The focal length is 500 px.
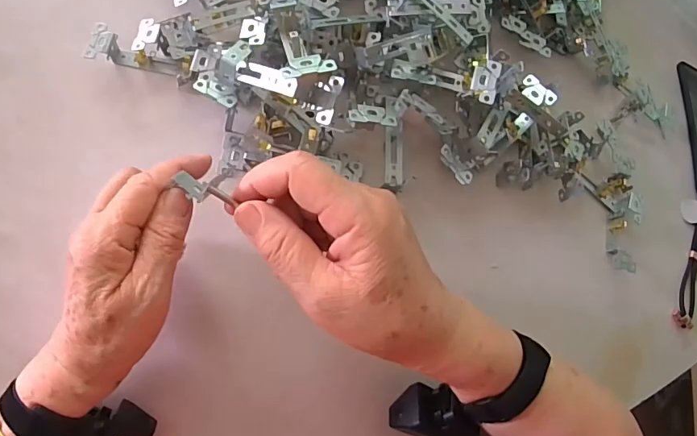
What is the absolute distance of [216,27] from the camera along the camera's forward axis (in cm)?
35.5

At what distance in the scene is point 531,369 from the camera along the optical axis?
0.939ft

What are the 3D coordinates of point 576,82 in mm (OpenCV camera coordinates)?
(241, -132, 458)

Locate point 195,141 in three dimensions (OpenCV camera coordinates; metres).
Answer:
(-0.113, -0.058, 0.355)

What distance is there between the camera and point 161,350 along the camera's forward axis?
0.320 m

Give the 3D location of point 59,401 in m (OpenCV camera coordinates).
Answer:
(-0.160, 0.109, 0.237)

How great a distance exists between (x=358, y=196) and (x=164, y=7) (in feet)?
0.865

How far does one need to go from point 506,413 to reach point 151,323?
8.82 inches

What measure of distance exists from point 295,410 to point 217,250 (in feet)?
0.428

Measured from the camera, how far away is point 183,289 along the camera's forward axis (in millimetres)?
336

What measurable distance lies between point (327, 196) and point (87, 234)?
0.130m

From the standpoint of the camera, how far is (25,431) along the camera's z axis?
0.740ft

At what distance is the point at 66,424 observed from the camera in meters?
0.250

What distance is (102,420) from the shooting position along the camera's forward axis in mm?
271

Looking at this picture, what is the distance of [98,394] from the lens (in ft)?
0.820

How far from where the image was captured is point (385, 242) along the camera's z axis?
242 mm

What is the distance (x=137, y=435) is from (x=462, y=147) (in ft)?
1.010
